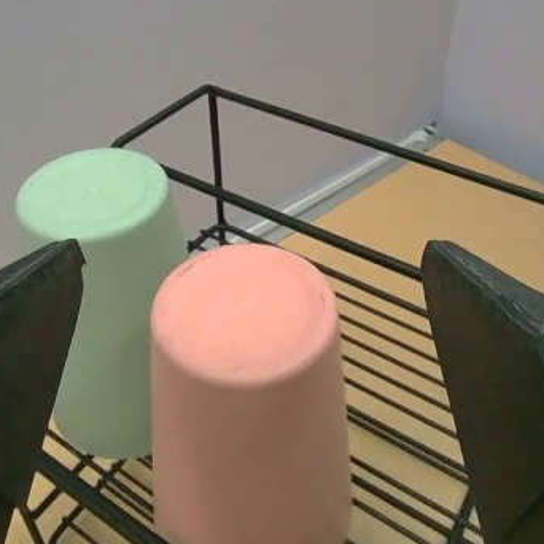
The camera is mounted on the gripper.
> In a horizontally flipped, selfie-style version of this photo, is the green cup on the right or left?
right
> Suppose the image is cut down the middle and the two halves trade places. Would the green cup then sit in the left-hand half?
no
